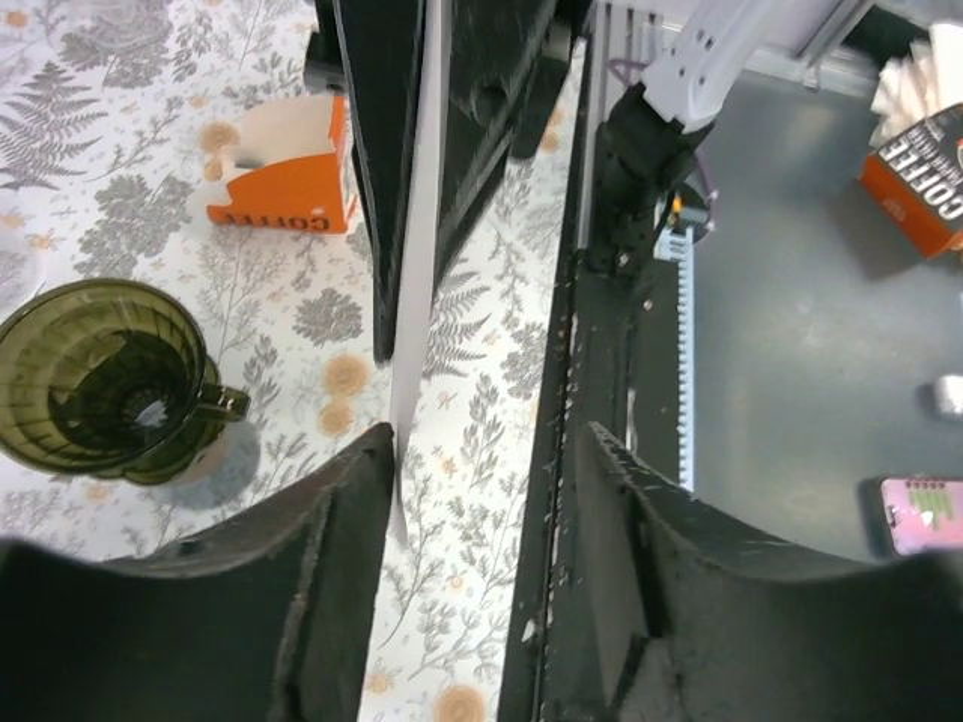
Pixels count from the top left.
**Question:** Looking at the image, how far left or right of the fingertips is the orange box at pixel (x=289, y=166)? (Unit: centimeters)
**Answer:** The left/right gap between the gripper fingers and the orange box at pixel (x=289, y=166) measures 15.7 cm to the left.

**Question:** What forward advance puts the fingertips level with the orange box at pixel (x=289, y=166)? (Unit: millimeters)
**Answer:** The orange box at pixel (x=289, y=166) lies ahead of the gripper tips, along the gripper axis, by 343 mm.

